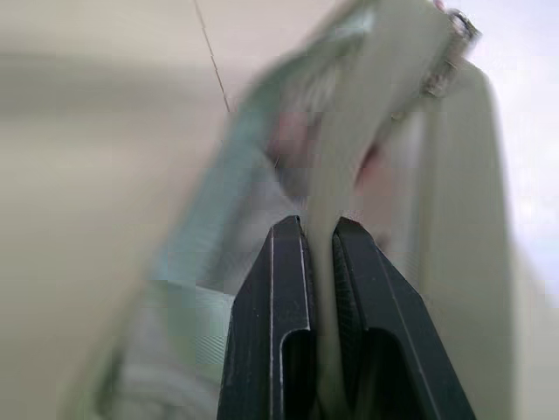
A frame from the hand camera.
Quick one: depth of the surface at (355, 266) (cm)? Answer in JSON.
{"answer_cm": 7}
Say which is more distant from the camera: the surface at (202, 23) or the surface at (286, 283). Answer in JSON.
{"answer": "surface at (202, 23)"}
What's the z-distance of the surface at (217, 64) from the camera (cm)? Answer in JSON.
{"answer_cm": 36}
